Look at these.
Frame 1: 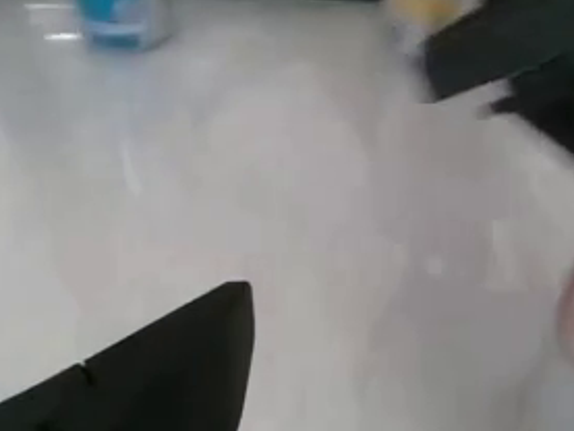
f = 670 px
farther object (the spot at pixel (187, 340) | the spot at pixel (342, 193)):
the spot at pixel (342, 193)
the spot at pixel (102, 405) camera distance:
0.069 meters
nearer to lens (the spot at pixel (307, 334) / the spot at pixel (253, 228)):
the spot at pixel (307, 334)
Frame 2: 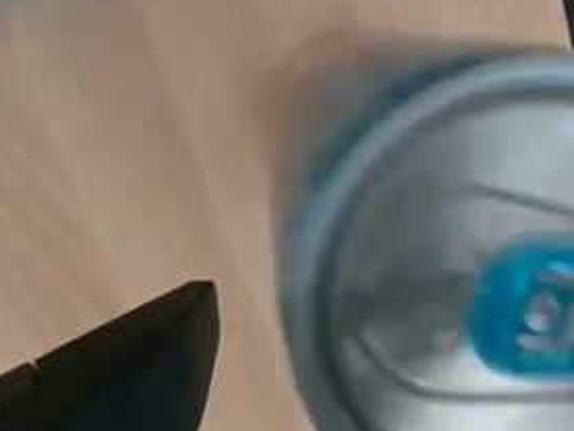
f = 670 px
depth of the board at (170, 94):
0.236 meters
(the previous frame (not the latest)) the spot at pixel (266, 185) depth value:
0.330 meters
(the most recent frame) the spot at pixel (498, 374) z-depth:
0.072 meters
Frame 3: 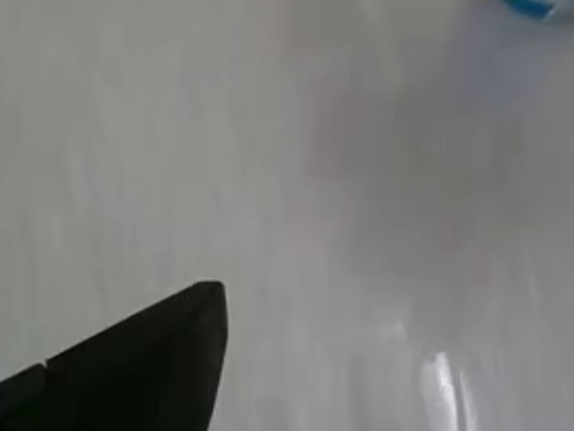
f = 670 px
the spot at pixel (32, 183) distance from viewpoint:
0.232 meters
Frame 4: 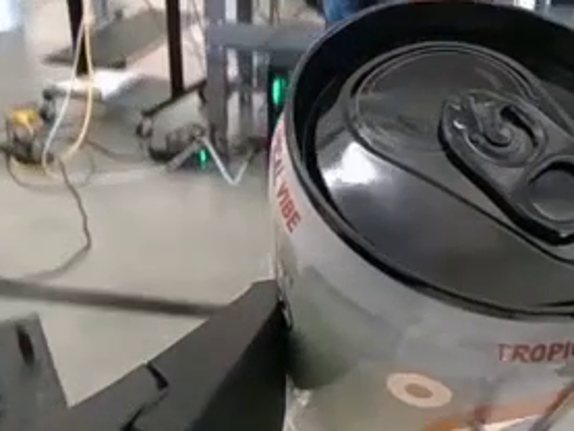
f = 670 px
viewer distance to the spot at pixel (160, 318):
1.913 meters
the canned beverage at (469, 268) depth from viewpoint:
0.078 meters
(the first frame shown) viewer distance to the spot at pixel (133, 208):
0.322 meters
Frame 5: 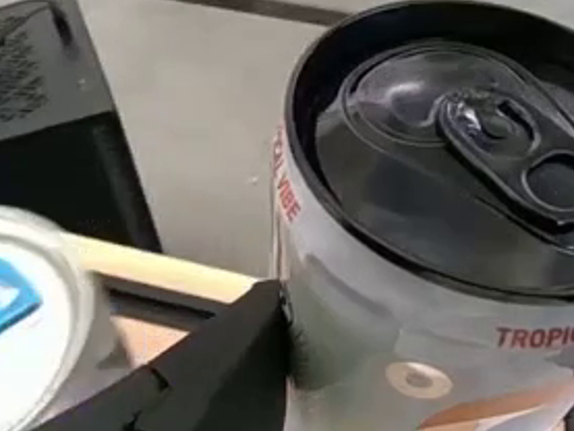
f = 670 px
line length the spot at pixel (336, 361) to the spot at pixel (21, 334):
0.062 meters
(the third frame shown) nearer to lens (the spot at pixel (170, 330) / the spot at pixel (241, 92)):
the spot at pixel (170, 330)
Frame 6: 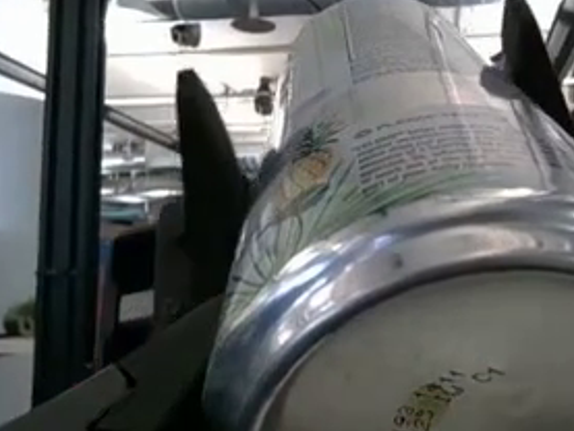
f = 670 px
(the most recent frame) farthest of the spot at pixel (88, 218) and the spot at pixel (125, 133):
the spot at pixel (125, 133)
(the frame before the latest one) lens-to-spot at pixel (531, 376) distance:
0.077 meters
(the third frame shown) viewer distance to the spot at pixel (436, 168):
0.238 meters
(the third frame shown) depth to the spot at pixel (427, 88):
0.251 meters
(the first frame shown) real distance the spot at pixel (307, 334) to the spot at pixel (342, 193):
0.081 meters
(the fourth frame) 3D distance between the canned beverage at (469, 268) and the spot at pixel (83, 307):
1.963 meters
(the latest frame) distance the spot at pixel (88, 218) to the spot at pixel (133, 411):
0.513 meters
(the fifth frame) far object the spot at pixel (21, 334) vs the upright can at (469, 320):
the spot at pixel (21, 334)
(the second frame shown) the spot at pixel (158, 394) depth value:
0.088 meters
